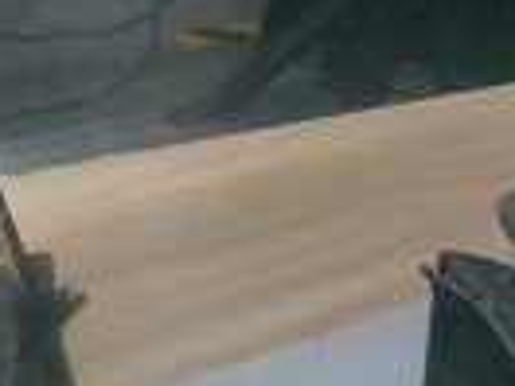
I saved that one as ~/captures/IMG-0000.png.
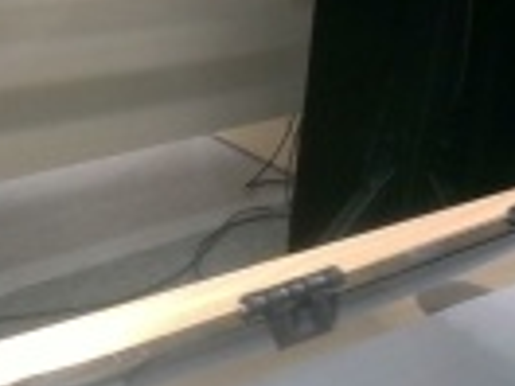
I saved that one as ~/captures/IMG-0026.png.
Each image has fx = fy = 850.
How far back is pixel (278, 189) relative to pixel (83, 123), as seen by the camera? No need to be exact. From the camera, pixel (278, 189) is more distant than pixel (83, 123) by 59 cm.
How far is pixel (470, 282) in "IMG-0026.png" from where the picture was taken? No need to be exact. The distance from the camera to pixel (470, 282) in "IMG-0026.png" is 25 cm.
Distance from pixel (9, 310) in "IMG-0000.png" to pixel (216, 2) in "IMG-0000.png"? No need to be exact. The estimated distance from pixel (9, 310) in "IMG-0000.png" to pixel (216, 2) in "IMG-0000.png" is 8 cm.
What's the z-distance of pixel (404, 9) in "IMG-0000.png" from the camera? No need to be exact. The distance from the camera to pixel (404, 9) in "IMG-0000.png" is 18 cm.
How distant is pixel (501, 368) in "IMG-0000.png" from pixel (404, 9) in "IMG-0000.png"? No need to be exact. In the real scene, pixel (404, 9) in "IMG-0000.png" and pixel (501, 368) in "IMG-0000.png" are separated by 11 cm, point to point.
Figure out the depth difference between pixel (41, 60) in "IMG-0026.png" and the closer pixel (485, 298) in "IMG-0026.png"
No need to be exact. The difference in camera distance, pixel (41, 60) in "IMG-0026.png" minus pixel (485, 298) in "IMG-0026.png", is 120 cm.
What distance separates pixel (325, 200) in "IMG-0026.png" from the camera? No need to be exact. Relative to the camera, pixel (325, 200) in "IMG-0026.png" sits at a depth of 153 cm.
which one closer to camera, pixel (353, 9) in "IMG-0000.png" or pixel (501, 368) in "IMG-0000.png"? Weighing pixel (353, 9) in "IMG-0000.png" against pixel (501, 368) in "IMG-0000.png" for camera distance, the nearer is pixel (501, 368) in "IMG-0000.png".
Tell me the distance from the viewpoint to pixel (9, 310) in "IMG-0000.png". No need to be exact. The camera is separated from pixel (9, 310) in "IMG-0000.png" by 9 cm.
